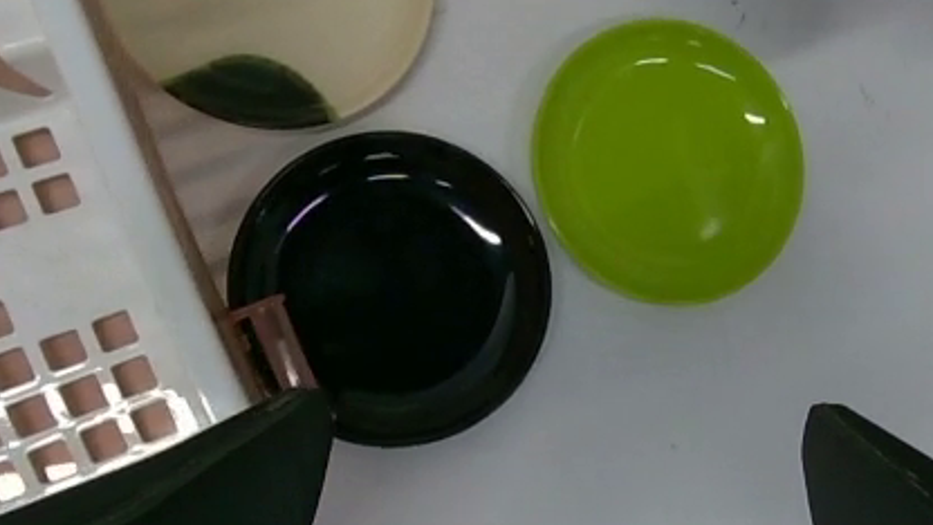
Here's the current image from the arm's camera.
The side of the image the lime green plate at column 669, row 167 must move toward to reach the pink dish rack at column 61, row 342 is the left.
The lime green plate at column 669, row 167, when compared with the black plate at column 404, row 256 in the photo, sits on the right.
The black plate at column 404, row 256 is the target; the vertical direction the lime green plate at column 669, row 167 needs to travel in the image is down.
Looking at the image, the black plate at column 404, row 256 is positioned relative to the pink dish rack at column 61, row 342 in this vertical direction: up.
